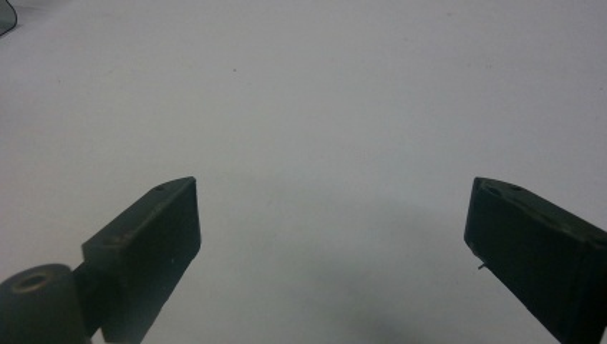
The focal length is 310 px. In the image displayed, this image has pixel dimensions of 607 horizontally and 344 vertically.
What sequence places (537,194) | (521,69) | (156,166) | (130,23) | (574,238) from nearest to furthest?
(574,238) → (537,194) → (156,166) → (521,69) → (130,23)

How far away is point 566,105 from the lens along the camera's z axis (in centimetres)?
18.7

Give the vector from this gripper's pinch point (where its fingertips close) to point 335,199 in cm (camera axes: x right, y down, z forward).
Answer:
(0.8, 0.8, 5.1)

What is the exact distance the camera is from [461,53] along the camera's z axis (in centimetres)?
22.6

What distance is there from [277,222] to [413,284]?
0.228 ft

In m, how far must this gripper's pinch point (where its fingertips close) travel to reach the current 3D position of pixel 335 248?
0.047

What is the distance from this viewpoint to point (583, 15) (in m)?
0.240

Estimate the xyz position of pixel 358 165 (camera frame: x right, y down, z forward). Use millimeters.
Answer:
(31, -3, 175)

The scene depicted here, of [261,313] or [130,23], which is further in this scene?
[130,23]

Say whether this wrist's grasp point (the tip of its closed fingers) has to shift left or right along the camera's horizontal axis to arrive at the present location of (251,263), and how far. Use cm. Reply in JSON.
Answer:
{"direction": "left", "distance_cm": 3.3}

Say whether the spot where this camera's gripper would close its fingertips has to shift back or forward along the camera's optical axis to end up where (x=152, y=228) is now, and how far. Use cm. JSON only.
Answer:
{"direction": "back", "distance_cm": 4.2}

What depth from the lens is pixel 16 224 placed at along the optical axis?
0.174m

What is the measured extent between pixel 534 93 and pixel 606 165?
59 millimetres

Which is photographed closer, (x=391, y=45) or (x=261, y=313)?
(x=261, y=313)

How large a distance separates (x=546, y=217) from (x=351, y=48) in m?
0.207

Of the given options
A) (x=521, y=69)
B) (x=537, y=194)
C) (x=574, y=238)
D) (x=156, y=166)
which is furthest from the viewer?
(x=521, y=69)

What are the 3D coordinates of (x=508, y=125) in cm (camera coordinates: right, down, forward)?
(12.1, -2.7, 18.2)

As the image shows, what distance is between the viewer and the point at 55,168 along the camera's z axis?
19.7cm

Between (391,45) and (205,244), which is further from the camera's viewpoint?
(391,45)

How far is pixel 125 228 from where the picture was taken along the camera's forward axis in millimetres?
65

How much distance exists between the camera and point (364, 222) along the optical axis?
0.506 feet

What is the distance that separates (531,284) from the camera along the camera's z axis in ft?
0.237

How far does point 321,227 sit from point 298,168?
3.9 cm

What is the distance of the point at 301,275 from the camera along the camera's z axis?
0.464ft

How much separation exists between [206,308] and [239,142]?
0.321 feet

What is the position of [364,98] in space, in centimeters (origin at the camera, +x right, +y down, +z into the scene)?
(4.1, -4.9, 20.8)

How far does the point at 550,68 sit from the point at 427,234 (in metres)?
0.158
